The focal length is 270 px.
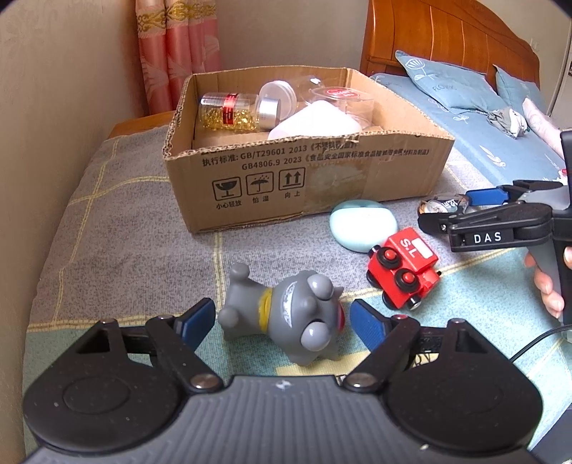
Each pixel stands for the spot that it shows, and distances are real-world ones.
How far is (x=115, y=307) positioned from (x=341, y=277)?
17.2 cm

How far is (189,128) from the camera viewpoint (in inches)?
10.22

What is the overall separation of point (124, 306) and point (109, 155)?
23.8 cm

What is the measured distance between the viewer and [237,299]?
0.14 meters

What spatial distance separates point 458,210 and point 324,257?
0.16 m

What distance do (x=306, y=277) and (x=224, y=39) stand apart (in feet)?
4.17

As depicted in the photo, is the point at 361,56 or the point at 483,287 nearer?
the point at 483,287

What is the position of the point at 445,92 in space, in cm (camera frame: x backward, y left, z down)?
(-83.4, -68.1, -62.3)

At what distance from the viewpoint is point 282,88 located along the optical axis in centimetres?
28.7

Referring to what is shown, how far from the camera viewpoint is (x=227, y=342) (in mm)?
159

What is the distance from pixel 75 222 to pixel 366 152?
0.29 m

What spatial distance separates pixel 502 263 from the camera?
0.21m

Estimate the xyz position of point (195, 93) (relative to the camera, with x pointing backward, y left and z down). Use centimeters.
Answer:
(-32.2, 12.5, -21.0)

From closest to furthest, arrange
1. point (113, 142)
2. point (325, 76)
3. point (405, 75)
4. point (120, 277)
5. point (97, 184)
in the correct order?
point (120, 277) < point (97, 184) < point (113, 142) < point (325, 76) < point (405, 75)

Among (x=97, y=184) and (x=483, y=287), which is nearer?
(x=483, y=287)

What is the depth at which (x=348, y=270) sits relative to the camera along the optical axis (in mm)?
197

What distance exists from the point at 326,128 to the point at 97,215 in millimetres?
241

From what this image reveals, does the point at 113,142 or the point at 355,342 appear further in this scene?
the point at 113,142

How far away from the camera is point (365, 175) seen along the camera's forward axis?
0.21 metres

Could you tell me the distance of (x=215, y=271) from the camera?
0.19 m

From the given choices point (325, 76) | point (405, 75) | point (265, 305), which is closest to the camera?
point (265, 305)

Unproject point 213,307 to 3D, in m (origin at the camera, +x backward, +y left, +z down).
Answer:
(-0.137, 0.037, 0.036)

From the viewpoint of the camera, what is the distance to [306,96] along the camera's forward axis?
357 millimetres
